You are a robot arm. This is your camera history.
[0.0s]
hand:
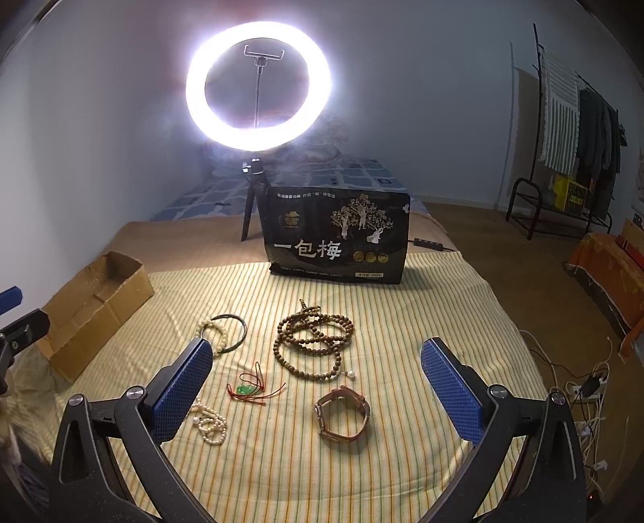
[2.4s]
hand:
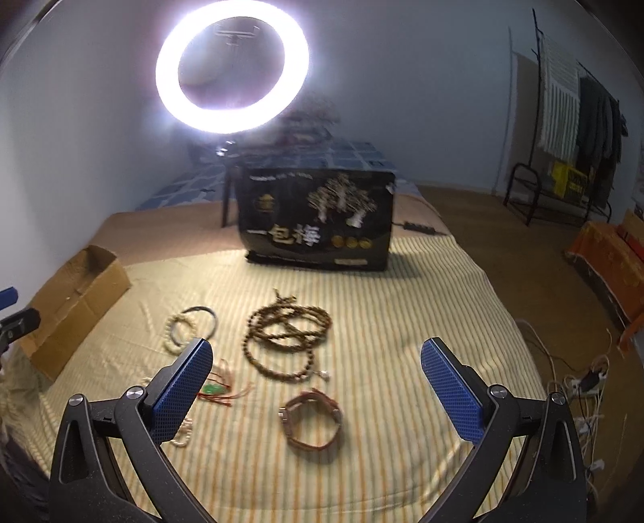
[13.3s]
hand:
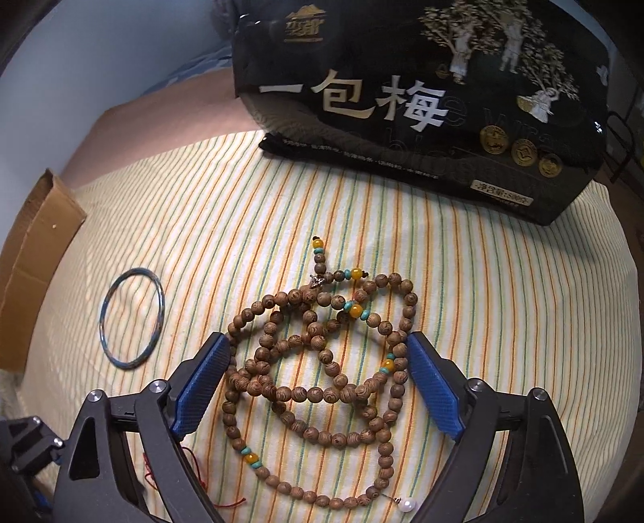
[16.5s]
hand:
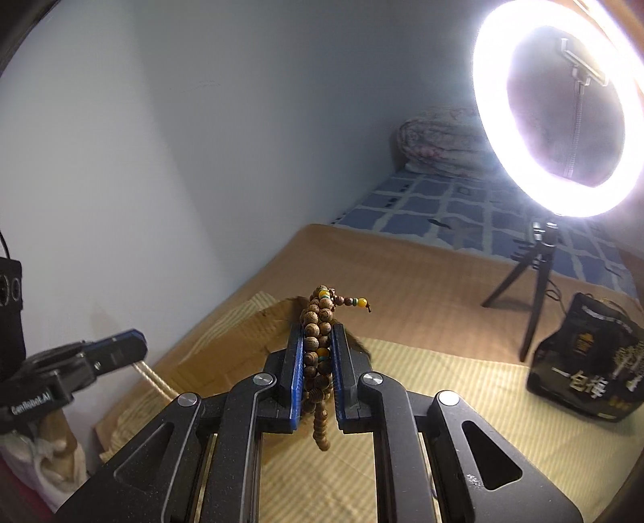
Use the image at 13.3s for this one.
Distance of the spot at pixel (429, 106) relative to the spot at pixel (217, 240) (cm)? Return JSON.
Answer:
{"value_cm": 14.7}
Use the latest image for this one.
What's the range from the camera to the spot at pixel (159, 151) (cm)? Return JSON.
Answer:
{"value_cm": 32.4}
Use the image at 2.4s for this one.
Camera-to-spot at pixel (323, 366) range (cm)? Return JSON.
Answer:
{"value_cm": 25.6}
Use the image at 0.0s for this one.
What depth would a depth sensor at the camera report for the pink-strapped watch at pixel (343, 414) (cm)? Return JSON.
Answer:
{"value_cm": 23.0}
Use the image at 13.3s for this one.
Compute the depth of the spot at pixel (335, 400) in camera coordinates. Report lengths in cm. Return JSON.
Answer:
{"value_cm": 9.6}
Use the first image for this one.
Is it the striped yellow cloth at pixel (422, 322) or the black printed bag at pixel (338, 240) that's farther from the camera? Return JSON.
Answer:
{"value": "black printed bag"}
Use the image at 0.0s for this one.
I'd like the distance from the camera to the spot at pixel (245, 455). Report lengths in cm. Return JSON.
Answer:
{"value_cm": 18.7}
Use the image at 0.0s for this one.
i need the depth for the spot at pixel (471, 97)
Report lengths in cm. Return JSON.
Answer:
{"value_cm": 122.5}
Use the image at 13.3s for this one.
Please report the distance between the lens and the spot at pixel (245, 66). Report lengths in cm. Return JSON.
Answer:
{"value_cm": 11.5}
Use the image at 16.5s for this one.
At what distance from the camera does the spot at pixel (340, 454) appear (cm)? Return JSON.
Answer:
{"value_cm": 22.9}
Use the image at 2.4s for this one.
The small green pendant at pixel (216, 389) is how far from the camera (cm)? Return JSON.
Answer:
{"value_cm": 22.9}
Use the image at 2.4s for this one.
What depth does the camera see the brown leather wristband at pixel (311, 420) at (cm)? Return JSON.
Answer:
{"value_cm": 20.7}
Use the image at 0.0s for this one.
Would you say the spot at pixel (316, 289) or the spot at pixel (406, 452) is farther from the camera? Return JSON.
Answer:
{"value": "spot at pixel (316, 289)"}
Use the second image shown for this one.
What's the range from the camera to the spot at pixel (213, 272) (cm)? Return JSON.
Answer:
{"value_cm": 38.8}
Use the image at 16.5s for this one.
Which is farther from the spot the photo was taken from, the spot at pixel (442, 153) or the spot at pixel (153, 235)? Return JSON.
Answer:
{"value": "spot at pixel (442, 153)"}
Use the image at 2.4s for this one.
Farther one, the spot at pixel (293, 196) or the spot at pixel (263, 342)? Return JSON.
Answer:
{"value": "spot at pixel (293, 196)"}
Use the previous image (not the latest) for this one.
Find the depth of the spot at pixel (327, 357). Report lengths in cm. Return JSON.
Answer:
{"value_cm": 10.6}
